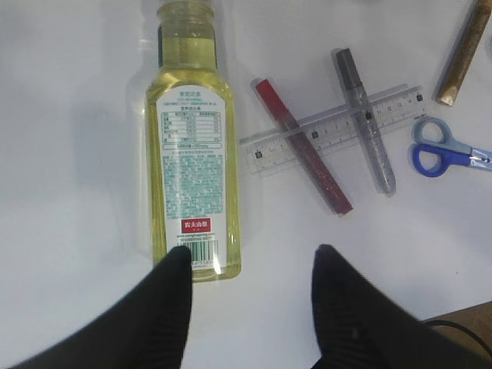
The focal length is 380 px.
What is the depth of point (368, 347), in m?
0.073
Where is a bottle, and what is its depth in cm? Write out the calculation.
Location: (191, 147)
Edge pixels: (147, 143), (235, 138)
Size in the image = √((235 − 147)² + (143 − 138)²) = 88 px
Real size ≈ 5.8 cm
Distance = focal length × real size / size in the image = 380 × 5.8 / 88 = 25.0 cm
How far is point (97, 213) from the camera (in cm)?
29.0
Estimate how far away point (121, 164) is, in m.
0.294
